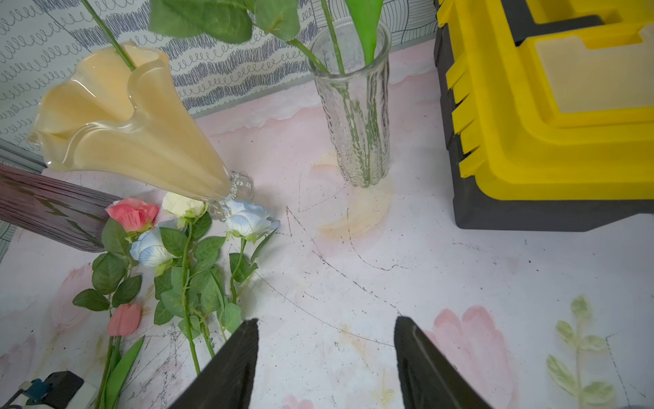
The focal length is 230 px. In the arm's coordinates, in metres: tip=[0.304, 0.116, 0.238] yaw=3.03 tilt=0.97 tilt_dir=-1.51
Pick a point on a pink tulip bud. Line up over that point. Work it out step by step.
Pink tulip bud: at (123, 319)
Where the gripper would land: (367, 331)
Error right in the image: about -0.358 m
Error up in the image: about 0.010 m
Image right, in the arm's axes = (cos(yaw), sin(yaw)) = (cos(3.03), sin(3.03)) = (-0.994, 0.111)
Image up, in the arm's axes = (-sin(yaw), cos(yaw)) = (-0.111, -0.994)
Move = error right * image right + error up * image up = -0.358 * (-0.994, 0.111) + 0.010 * (-0.111, -0.994) = (0.355, -0.050) m
Goal = tip + move = (0.304, 0.116) + (0.355, -0.050) = (0.659, 0.066) m
Distance to move = sqrt(0.355^2 + (-0.050)^2) = 0.359 m
Lined up to begin with (within 0.02 m)? 0.359 >= 0.02, so no
